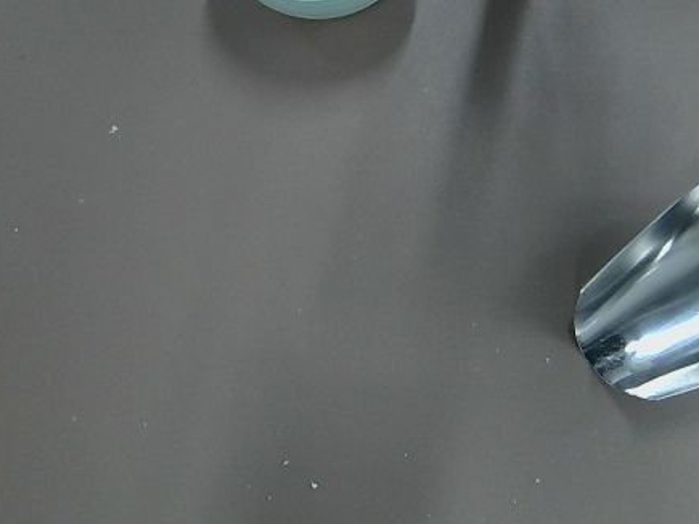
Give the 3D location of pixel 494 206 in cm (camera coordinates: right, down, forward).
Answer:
(8.5, -3.3, 43.2)

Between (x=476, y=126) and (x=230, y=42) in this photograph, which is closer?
(x=476, y=126)

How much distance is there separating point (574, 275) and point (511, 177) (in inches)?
2.67

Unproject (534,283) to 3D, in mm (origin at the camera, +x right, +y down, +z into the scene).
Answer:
(105, 12, 419)

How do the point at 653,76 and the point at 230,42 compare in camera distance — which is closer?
the point at 653,76

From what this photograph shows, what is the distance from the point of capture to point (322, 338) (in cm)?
42.3

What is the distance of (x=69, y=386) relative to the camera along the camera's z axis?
431mm

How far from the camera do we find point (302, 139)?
454mm

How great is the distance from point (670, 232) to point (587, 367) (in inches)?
3.35

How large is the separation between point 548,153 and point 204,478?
0.269 metres

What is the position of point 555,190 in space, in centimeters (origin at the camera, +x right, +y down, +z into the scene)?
(12.0, -4.2, 43.1)

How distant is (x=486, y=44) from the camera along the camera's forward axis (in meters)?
0.458

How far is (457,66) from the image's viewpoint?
1.496ft

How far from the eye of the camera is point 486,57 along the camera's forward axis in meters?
0.456

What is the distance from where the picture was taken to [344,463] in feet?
1.331

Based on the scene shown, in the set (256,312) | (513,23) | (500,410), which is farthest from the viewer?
(513,23)

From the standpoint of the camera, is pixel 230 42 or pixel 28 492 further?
pixel 230 42

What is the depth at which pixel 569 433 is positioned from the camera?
398mm

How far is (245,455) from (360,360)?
0.266ft

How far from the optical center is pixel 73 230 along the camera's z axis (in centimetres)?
45.4

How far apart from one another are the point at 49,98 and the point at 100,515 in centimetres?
25.7

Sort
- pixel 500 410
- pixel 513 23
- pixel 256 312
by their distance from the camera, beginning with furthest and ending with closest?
pixel 513 23, pixel 256 312, pixel 500 410

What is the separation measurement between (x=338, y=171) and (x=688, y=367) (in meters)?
0.222
